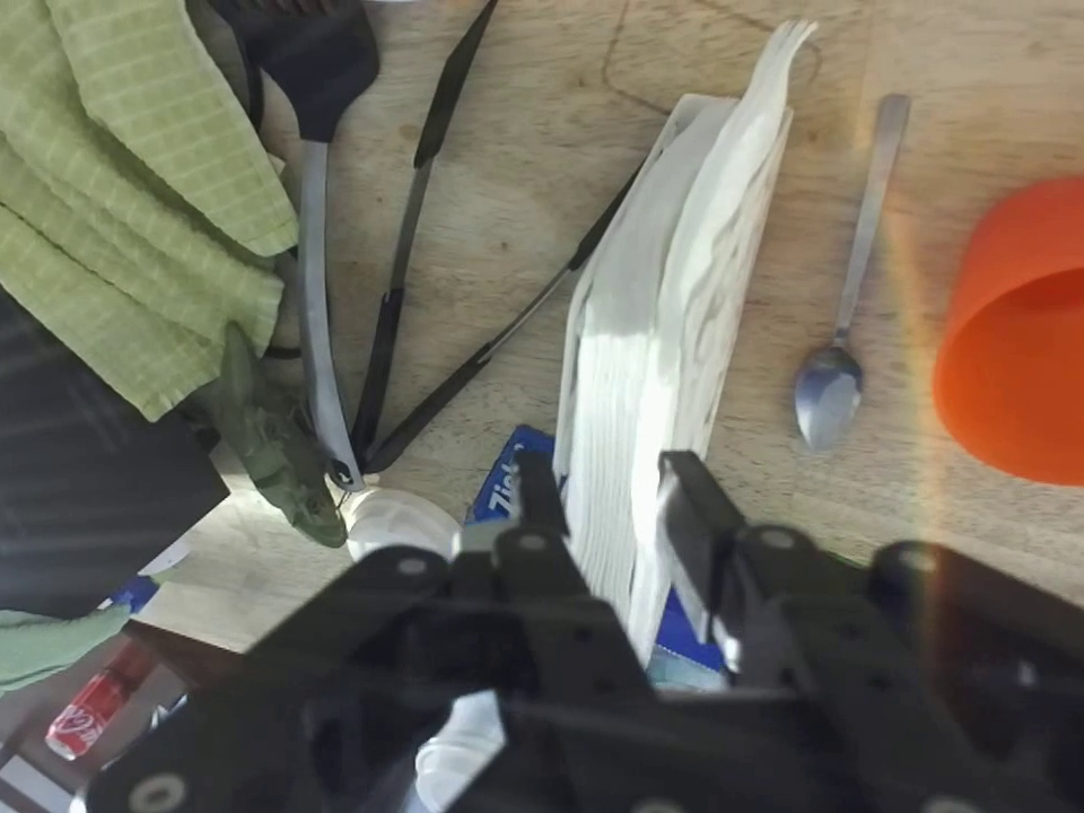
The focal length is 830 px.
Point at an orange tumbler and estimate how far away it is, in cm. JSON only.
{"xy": [1058, 233], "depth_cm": 24.0}
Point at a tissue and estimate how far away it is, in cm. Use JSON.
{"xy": [630, 372], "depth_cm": 19.2}
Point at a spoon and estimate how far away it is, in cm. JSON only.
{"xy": [829, 386], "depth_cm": 35.0}
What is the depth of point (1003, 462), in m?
0.26
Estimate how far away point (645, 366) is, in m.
0.19
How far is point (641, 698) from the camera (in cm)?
8.7
